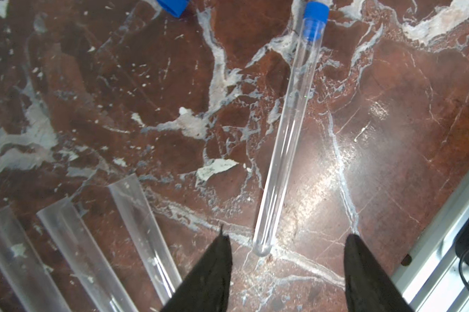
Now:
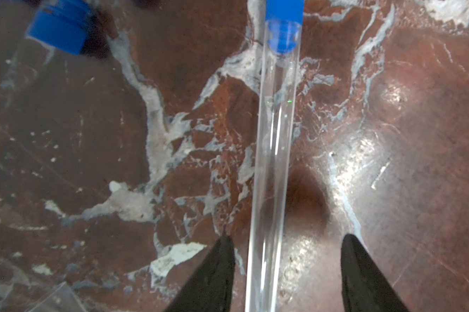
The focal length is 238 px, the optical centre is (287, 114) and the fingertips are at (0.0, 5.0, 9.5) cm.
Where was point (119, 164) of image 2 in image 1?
[188, 96]
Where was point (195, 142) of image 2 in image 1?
[242, 90]
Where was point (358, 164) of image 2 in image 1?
[347, 123]
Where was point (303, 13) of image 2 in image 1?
[327, 18]
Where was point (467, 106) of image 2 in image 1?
[421, 96]
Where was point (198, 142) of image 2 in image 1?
[245, 90]
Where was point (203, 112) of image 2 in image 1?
[252, 70]
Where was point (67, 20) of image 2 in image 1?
out of view
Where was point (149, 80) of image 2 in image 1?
[220, 43]
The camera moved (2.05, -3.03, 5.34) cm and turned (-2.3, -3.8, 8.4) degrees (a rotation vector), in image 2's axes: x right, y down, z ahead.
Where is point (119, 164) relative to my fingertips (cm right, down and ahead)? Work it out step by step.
Match in image 1: (188, 96)
Lens distortion: small
With the camera's turn undone = (188, 96) rotated by (2.3, 3.8, -8.4) degrees = (204, 100)
Parallax in x = 204 − 119 = 85 px
Pixels from centre = 204 − 287 = -83 px
Depth = (focal length × move right − pixels from centre × move ahead) / parallax = (238 × 2.05 − (-83) × 5.34) / 85 = (487.9 − (-443.22)) / 85 = 931.12 / 85 = 11.0 cm
Right of the camera = (x − centre x) × depth / focal length = (119 − 287) × 11.0 / 238 = -7.8 cm
Down from the camera = (y − centre y) × depth / focal length = (164 − 114) × 11.0 / 238 = 2.3 cm
Offset = (right, down, depth) − fingertips = (-7.8, 2.3, 11.0) − (0.0, 5.0, 9.5) = (-7.8, -2.7, 1.5) cm
Between the fingers? no
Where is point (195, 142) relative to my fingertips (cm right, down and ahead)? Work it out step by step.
Match in image 1: (242, 90)
Lens distortion: small
With the camera's turn undone = (242, 90) rotated by (2.3, 3.8, -8.4) degrees = (254, 86)
Parallax in x = 254 − 195 = 59 px
Pixels from centre = 254 − 287 = -33 px
Depth = (focal length × move right − pixels from centre × move ahead) / parallax = (238 × 2.05 − (-33) × 5.34) / 59 = (487.9 − (-176.22)) / 59 = 664.12 / 59 = 11.3 cm
Right of the camera = (x − centre x) × depth / focal length = (195 − 287) × 11.3 / 238 = -4.4 cm
Down from the camera = (y − centre y) × depth / focal length = (142 − 114) × 11.3 / 238 = 1.3 cm
Offset = (right, down, depth) − fingertips = (-4.4, 1.3, 11.3) − (0.0, 5.0, 9.5) = (-4.4, -3.7, 1.8) cm
Between the fingers? no
